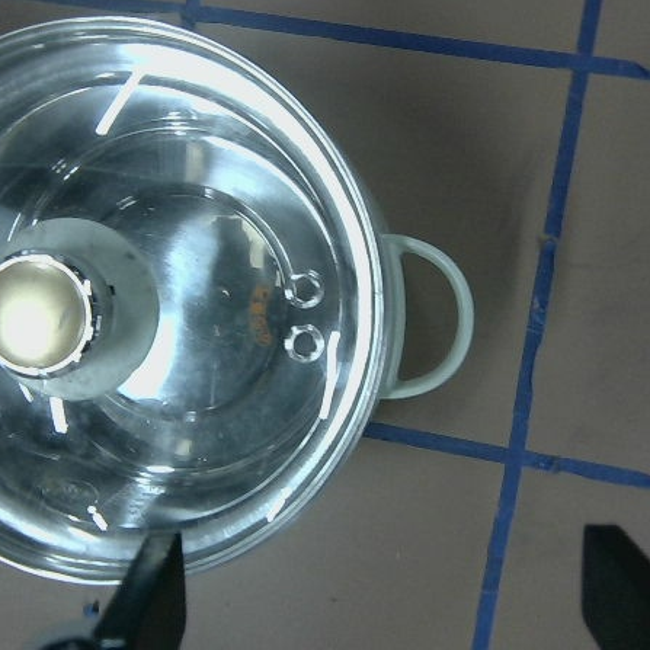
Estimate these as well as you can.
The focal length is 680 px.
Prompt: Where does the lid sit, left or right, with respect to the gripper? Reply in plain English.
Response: left

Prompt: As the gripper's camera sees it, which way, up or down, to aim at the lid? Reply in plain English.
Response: Looks like up.

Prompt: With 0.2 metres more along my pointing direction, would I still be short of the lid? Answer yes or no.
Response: No

